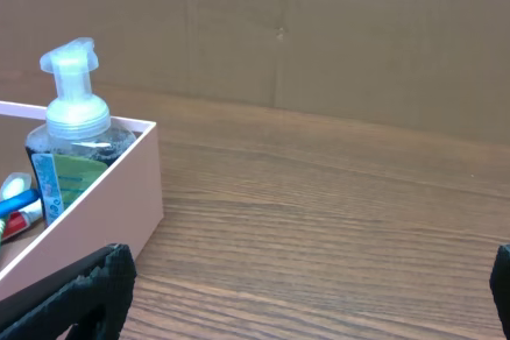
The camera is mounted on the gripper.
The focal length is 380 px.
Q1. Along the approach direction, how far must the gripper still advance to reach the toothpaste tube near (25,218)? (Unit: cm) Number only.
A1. 18.5

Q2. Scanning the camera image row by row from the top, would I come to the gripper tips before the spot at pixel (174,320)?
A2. yes

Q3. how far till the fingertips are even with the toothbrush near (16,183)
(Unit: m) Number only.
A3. 0.210

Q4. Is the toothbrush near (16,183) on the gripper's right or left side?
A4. left

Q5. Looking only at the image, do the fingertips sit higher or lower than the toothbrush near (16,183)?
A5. lower

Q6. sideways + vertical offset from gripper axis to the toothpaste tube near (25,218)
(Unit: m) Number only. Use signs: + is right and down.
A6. -0.242, 0.131

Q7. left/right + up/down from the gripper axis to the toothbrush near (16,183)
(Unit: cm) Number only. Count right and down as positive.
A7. -26.1, 11.2

